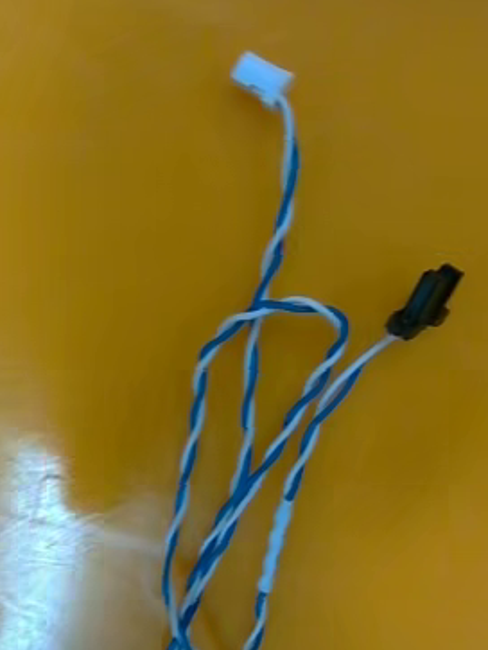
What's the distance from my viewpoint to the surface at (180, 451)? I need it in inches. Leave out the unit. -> 5
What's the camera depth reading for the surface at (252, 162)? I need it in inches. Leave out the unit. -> 5
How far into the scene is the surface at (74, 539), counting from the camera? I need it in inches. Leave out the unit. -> 5
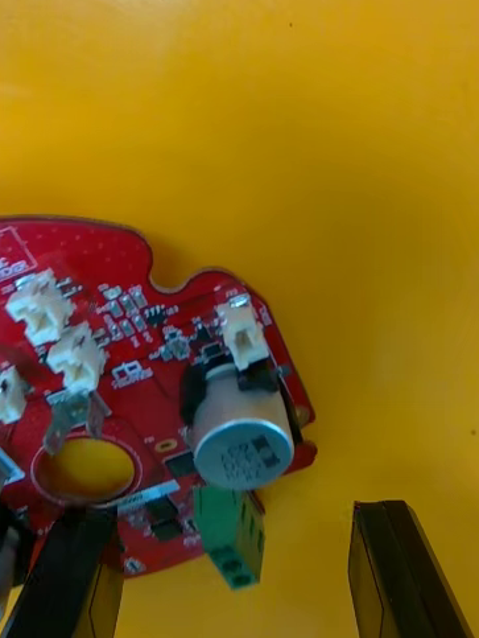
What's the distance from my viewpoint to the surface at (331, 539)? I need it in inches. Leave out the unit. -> 5
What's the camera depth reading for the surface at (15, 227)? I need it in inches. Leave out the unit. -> 3
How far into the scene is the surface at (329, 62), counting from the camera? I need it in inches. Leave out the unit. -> 3
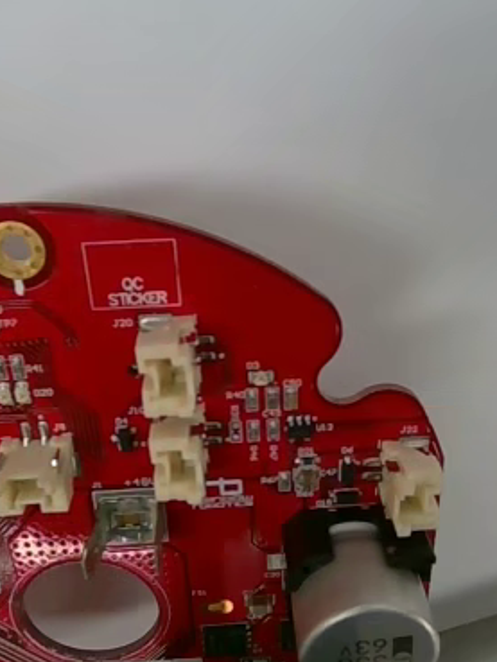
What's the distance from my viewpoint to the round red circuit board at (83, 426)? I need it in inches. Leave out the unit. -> 4
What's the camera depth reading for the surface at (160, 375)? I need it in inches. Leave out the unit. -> 3
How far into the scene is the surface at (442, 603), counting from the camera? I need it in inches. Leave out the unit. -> 5
